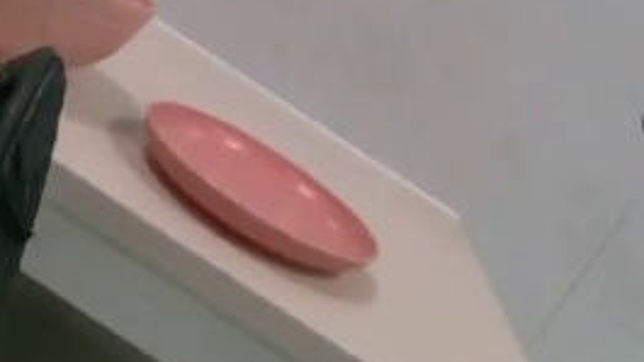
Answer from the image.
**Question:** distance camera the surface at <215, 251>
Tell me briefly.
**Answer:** From the lens, the surface at <215, 251> is about 39.8 centimetres away.

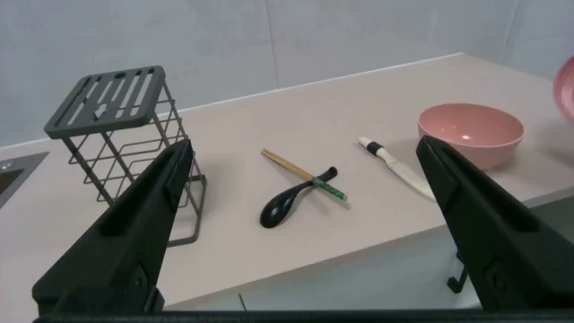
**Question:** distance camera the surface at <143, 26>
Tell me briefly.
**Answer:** From the lens, the surface at <143, 26> is about 70.2 centimetres away.

